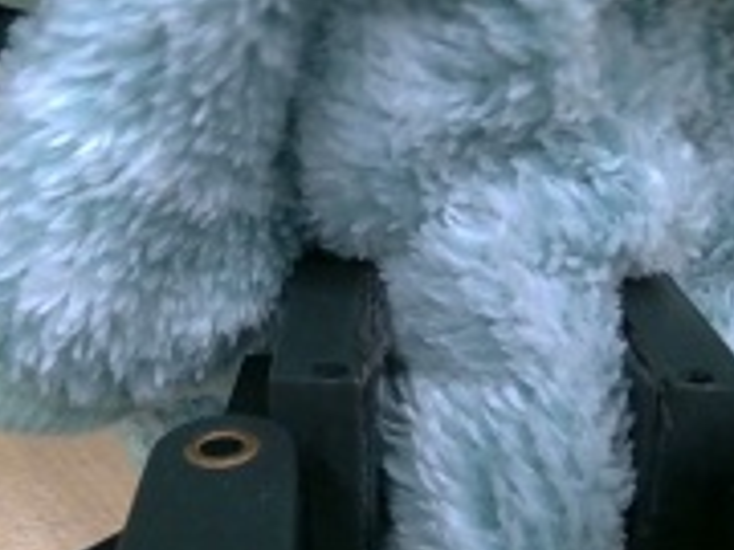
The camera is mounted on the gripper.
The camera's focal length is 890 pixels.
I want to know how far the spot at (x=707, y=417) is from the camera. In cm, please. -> 7.4
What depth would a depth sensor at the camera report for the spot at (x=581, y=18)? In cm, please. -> 8.2
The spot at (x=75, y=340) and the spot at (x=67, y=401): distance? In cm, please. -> 0.8
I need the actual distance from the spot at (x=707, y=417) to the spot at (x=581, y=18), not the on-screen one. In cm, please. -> 3.8
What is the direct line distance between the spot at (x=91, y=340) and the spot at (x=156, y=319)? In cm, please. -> 0.7
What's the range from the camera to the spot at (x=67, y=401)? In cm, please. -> 8.9
